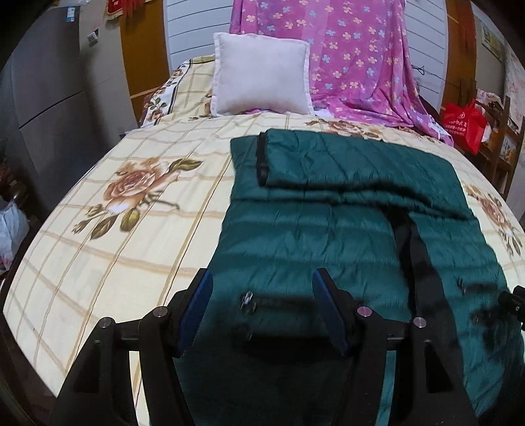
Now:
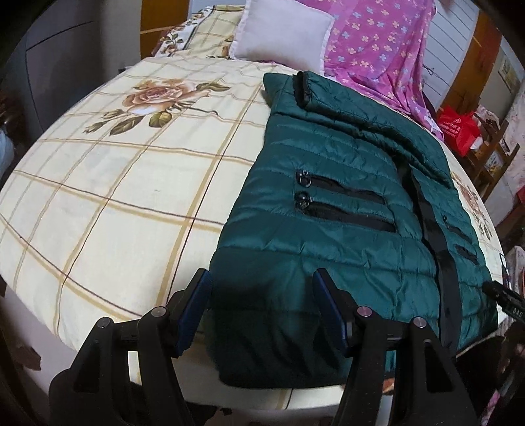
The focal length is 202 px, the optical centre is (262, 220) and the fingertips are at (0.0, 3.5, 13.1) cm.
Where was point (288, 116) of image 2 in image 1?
[247, 202]
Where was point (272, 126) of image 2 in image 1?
[225, 224]
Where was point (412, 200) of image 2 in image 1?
[408, 285]
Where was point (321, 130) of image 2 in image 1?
[285, 213]
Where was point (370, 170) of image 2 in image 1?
[350, 257]
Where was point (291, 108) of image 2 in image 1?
[249, 190]
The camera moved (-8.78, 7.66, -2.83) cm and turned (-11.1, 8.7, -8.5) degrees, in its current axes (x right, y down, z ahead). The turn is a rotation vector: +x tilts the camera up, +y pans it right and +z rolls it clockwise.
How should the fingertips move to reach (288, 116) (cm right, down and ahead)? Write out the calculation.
Match in image 1: (247, 202)
Lens distortion: large, but it has little effect on this depth
Without the rotation = (247, 202) rotated by (11.1, -8.7, 8.5) degrees = (220, 156)
Disparity in x = 220 - 288 = -68 px
Pixels from centre = 220 - 262 = -42 px
Depth = (focal length · move right - pixels from centre · move ahead) / disparity = (202 · (-8.78) - (-42) · (-2.83)) / (-68) = (-1773.56 - 118.86) / (-68) = -1892.42 / (-68) = 27.8 cm
Right of the camera ≈ 3.9 cm
Down from the camera ≈ -15.8 cm
Offset = (right, down, depth) - fingertips = (3.9, -15.8, 27.8) - (0.0, 3.5, 13.1) = (3.9, -19.3, 14.7) cm
Between the fingers? no
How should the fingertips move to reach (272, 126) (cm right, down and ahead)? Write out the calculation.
Match in image 1: (225, 224)
Lens distortion: small
Without the rotation = (225, 224) rotated by (11.1, -8.7, 8.5) degrees = (194, 176)
Disparity in x = 194 - 272 = -78 px
Pixels from centre = 194 - 262 = -68 px
Depth = (focal length · move right - pixels from centre · move ahead) / disparity = (202 · (-8.78) - (-68) · (-2.83)) / (-78) = (-1773.56 - 192.44) / (-78) = -1966 / (-78) = 25.2 cm
Right of the camera ≈ 1.3 cm
Down from the camera ≈ -12.7 cm
Offset = (right, down, depth) - fingertips = (1.3, -12.7, 25.2) - (0.0, 3.5, 13.1) = (1.3, -16.2, 12.1) cm
Between the fingers? no
